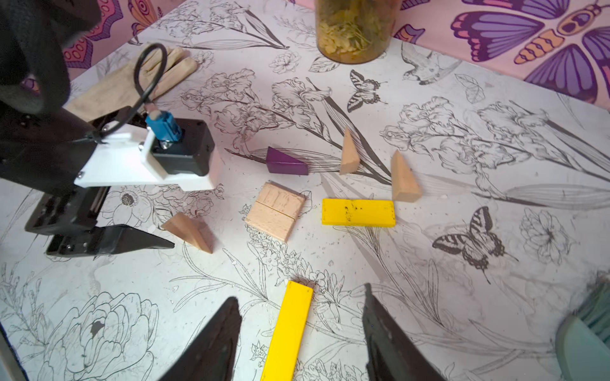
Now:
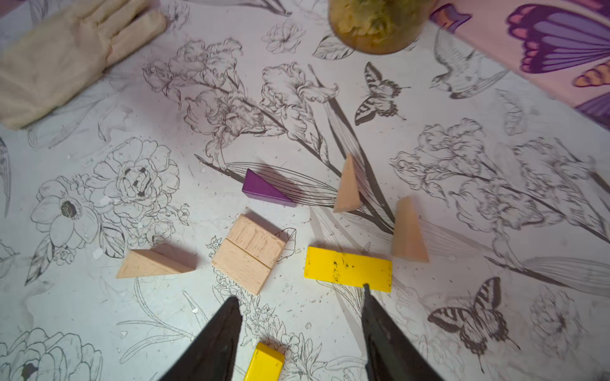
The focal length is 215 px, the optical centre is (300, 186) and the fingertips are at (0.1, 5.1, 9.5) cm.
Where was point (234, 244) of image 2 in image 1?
[263, 204]
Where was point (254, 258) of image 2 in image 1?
[279, 212]
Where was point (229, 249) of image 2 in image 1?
[259, 208]
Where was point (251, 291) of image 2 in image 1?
[280, 240]
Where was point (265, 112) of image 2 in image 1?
[277, 113]
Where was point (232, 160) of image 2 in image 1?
[254, 148]
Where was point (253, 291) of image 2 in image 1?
[282, 239]
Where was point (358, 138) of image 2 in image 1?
[352, 120]
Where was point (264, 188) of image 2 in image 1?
[284, 158]
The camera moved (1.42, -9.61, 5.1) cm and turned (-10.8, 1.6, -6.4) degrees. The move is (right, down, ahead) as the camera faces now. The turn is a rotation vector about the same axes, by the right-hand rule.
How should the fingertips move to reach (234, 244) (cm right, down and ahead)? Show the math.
Same point in image 1: (263, 204)
Lens distortion: small
Corrected for the turn = (263, 204) rotated by (10.8, -1.6, 6.4) degrees = (257, 159)
Shift in y = 159 - 244 = -85 px
Pixels from centre = 159 - 186 = -27 px
Depth = (focal length * move down - pixels from centre * move ahead) / shift = (215 * (-9.61) - (-27) * 5.1) / (-85) = (-2066.15 - (-137.7)) / (-85) = -1928.45 / (-85) = 22.7 cm
Right of the camera: about -6.9 cm
Down from the camera: about 5.7 cm
From the fingertips = (right, down, depth) - fingertips = (-6.9, 5.7, 22.7) - (0.1, 5.1, 9.5) = (-7.0, 0.6, 13.2) cm
Between the fingers? no
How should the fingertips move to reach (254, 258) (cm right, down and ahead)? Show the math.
Same point in image 1: (279, 212)
Lens distortion: small
Corrected for the turn = (279, 212) rotated by (10.8, -1.6, 6.4) degrees = (273, 169)
Shift in y = 169 - 258 = -89 px
Pixels from centre = 169 - 186 = -17 px
Depth = (focal length * move down - pixels from centre * move ahead) / shift = (215 * (-9.61) - (-17) * 5.1) / (-89) = (-2066.15 - (-86.7)) / (-89) = -1979.45 / (-89) = 22.2 cm
Right of the camera: about -4.8 cm
Down from the camera: about 7.0 cm
From the fingertips = (right, down, depth) - fingertips = (-4.8, 7.0, 22.2) - (0.1, 5.1, 9.5) = (-4.9, 1.9, 12.7) cm
Between the fingers? no
